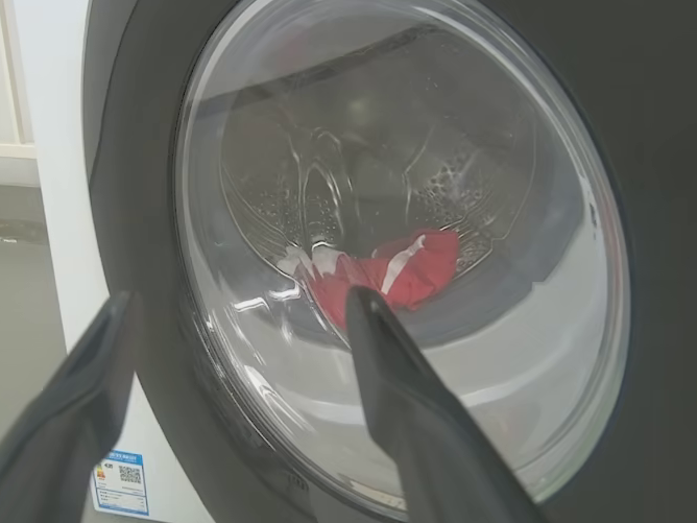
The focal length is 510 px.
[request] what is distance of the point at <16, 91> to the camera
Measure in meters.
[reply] 0.985m.
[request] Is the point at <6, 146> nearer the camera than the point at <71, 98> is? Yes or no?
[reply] No.
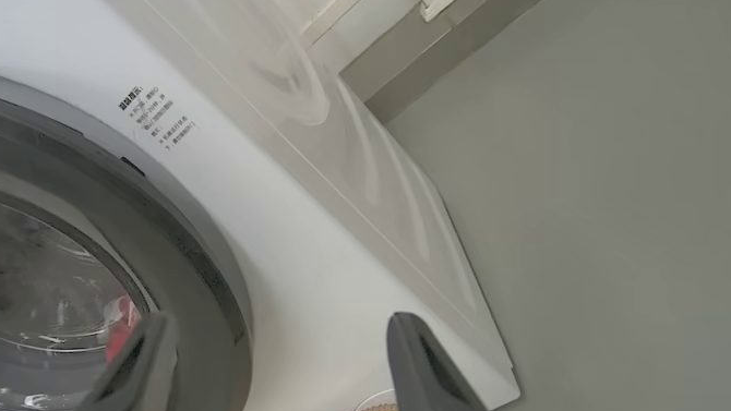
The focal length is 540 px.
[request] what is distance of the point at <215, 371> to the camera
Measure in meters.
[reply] 0.432m.
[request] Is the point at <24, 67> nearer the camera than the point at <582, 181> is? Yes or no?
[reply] Yes.
